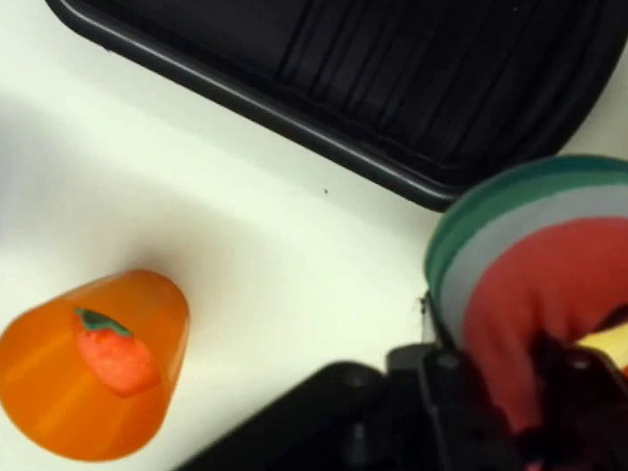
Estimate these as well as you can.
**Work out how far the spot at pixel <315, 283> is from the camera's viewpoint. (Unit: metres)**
0.350 meters

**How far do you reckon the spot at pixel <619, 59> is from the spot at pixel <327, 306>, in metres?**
0.186 meters

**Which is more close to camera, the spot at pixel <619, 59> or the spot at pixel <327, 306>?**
The spot at pixel <619, 59>

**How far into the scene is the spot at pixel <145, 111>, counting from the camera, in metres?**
0.336 meters

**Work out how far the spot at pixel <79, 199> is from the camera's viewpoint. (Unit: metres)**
0.355 meters

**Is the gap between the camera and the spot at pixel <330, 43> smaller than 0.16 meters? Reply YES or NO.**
NO

